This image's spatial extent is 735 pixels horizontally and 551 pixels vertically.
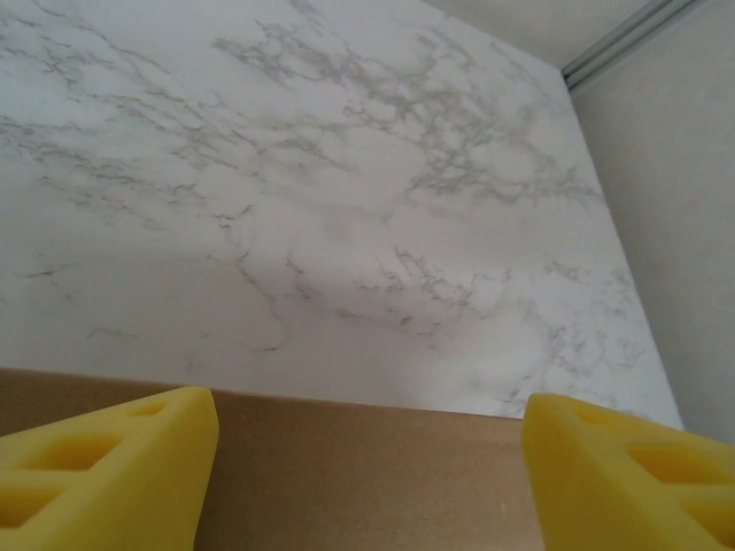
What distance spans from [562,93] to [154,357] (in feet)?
2.246

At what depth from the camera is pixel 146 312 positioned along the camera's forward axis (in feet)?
0.836

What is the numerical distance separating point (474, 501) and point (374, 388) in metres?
0.186

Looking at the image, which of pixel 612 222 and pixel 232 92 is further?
pixel 612 222

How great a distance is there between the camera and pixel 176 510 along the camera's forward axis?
79 mm

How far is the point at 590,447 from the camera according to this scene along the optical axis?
0.069m

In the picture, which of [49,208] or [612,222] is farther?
[612,222]

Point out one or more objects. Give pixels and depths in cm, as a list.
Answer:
- table (343,172): 37.5 cm
- paper box (368,470): 12.1 cm

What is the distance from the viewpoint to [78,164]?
26.0 centimetres

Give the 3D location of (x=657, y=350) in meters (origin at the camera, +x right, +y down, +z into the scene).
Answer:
(0.415, 0.110, 0.634)

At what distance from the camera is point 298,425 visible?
0.114 metres

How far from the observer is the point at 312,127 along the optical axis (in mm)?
373

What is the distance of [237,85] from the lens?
13.51 inches

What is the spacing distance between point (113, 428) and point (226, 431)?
0.113 feet

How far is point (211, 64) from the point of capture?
0.336 meters

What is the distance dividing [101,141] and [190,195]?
0.193 feet

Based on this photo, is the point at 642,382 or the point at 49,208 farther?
the point at 642,382

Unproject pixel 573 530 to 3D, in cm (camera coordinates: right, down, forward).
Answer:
(3.4, 4.3, 7.4)
